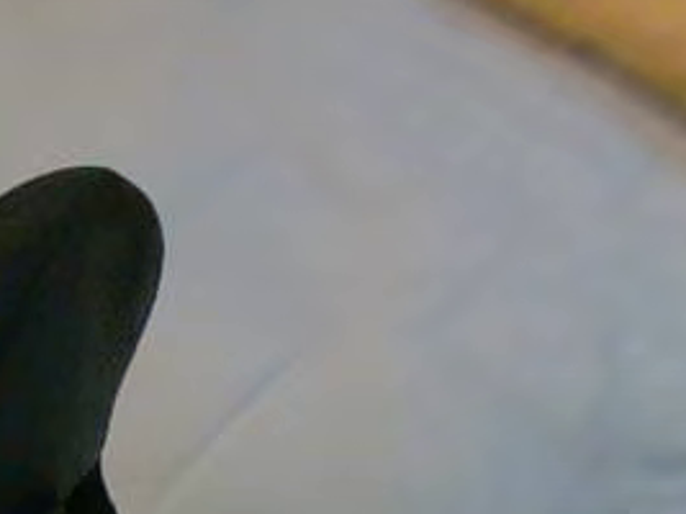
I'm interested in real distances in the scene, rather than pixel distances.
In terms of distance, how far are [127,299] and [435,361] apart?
275mm

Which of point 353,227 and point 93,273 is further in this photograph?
point 353,227

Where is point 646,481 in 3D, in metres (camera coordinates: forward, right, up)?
(0.341, 0.098, -0.072)

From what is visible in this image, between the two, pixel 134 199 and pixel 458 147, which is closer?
pixel 134 199

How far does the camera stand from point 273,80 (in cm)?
48.6

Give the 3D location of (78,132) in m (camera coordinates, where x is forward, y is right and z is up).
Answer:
(0.459, -0.115, 0.054)

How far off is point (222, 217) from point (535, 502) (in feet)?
0.539

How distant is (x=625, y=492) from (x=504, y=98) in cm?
19.7

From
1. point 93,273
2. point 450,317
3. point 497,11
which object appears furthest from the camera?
point 497,11

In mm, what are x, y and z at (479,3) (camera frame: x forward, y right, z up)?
(533, 71, 131)

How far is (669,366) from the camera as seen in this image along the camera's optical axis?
36.1 cm

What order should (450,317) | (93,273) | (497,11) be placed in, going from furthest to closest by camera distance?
(497,11), (450,317), (93,273)

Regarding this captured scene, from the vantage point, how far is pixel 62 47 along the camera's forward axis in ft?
1.671

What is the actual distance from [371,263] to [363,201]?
0.116 ft

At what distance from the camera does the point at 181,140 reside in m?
0.455

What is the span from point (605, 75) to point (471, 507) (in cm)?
23.1

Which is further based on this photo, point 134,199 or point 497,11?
point 497,11

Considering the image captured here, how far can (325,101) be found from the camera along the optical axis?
0.473 metres

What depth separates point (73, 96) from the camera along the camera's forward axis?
18.83 inches

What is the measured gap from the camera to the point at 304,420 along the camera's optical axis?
13.81 inches

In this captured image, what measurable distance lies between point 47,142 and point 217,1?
135 mm

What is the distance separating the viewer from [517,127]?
1.486ft

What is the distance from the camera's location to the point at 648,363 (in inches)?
14.26
